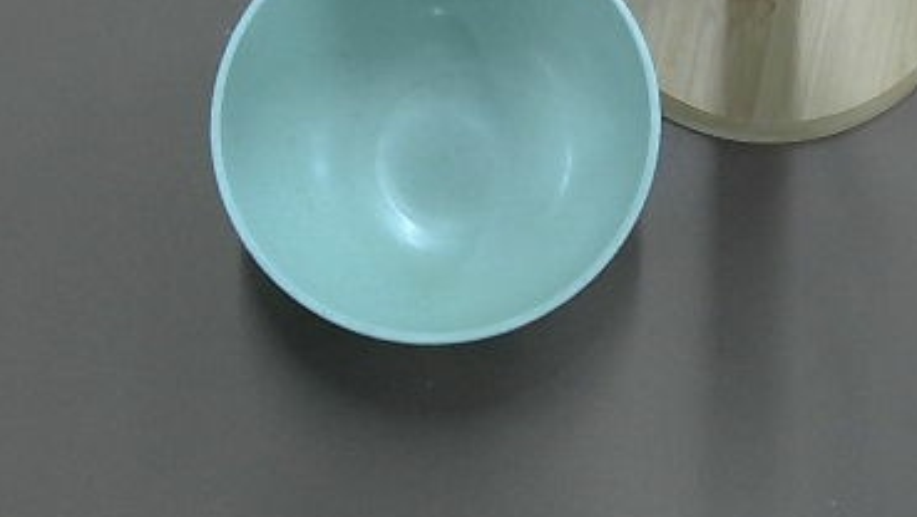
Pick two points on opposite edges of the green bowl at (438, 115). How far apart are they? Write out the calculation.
Actual size ≈ 13.3 cm
Edges: (212, 124), (659, 124)
Size in the image = 659 - 212 = 447 px
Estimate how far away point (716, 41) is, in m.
0.391
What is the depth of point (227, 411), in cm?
38.5
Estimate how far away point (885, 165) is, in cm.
39.4
